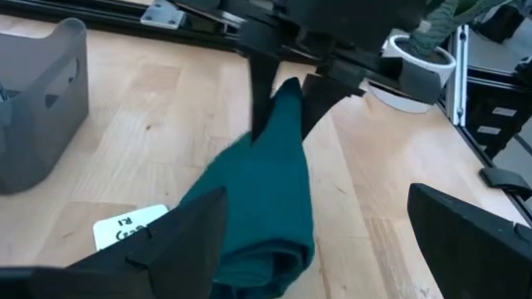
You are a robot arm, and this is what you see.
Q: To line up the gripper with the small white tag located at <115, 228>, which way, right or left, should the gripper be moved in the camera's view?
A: left
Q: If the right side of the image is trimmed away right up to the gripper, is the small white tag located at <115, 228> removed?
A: no
